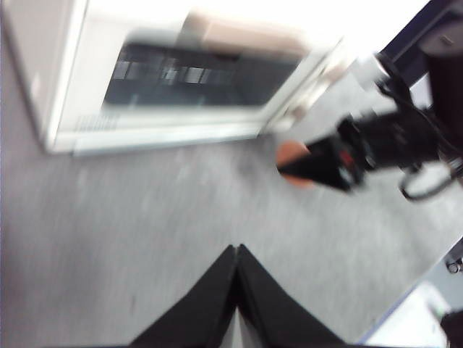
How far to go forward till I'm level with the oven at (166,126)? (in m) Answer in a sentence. The along-axis distance from the fingertips to the oven at (166,126) works out to 0.277 m.
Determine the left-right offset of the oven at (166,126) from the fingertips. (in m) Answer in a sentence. Seen from the wrist camera, the oven at (166,126) is offset from the fingertips by 0.084 m left.
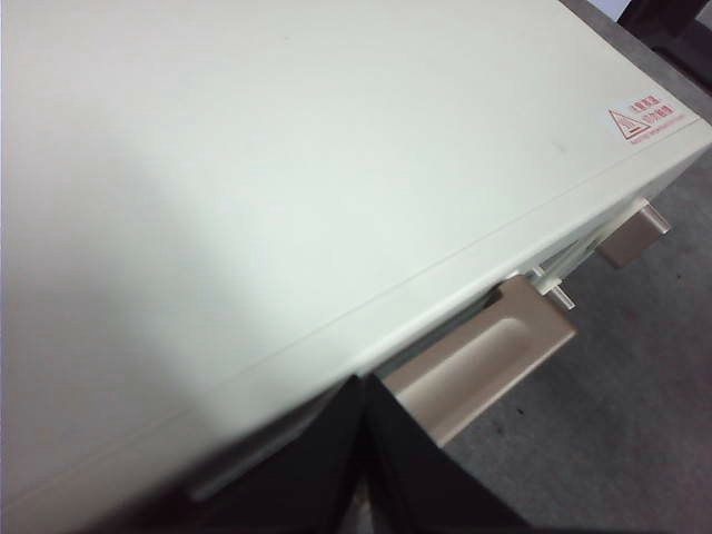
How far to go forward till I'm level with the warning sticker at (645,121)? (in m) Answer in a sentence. The along-axis distance from the fingertips to the warning sticker at (645,121) works out to 0.117 m.
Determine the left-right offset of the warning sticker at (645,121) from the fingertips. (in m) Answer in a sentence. Seen from the wrist camera, the warning sticker at (645,121) is offset from the fingertips by 0.118 m right.
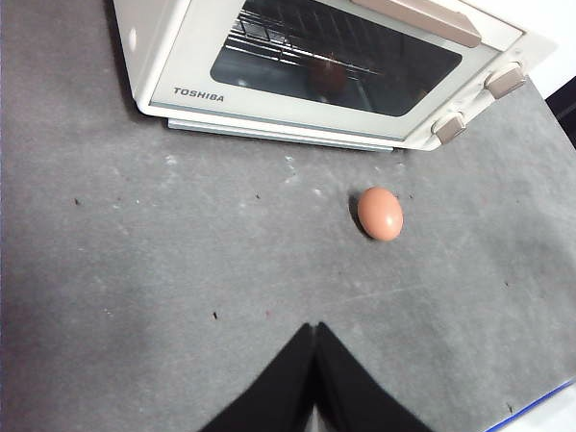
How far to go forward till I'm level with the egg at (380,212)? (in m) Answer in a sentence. The along-axis distance from the fingertips to the egg at (380,212) works out to 0.312 m.
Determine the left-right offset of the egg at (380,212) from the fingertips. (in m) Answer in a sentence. Seen from the wrist camera, the egg at (380,212) is offset from the fingertips by 0.065 m right.
